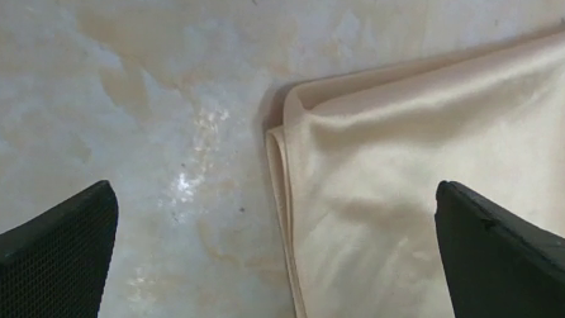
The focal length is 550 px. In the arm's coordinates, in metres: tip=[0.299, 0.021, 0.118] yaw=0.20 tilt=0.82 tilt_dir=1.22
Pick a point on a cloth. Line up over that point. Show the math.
Cloth: pixel (482, 122)
Going straight down, the gripper lands at: (160, 130)
Error right in the image ≈ 0.202 m
Error up in the image ≈ -0.014 m
Image right, in the arm's axes = (cos(yaw), sin(yaw)) = (cos(0.20), sin(0.20)) = (0.980, 0.199)
Image up, in the arm's axes = (-sin(yaw), cos(yaw)) = (-0.199, 0.980)
Move = error right * image right + error up * image up = 0.202 * (0.980, 0.199) + (-0.014) * (-0.199, 0.980) = (0.201, 0.026) m
New position = tip + move = (0.299, 0.021) + (0.201, 0.026) = (0.500, 0.047) m
Distance to move = sqrt(0.201^2 + 0.026^2) = 0.203 m
Lined up to begin with (within 0.02 m)? 0.203 >= 0.02, so no
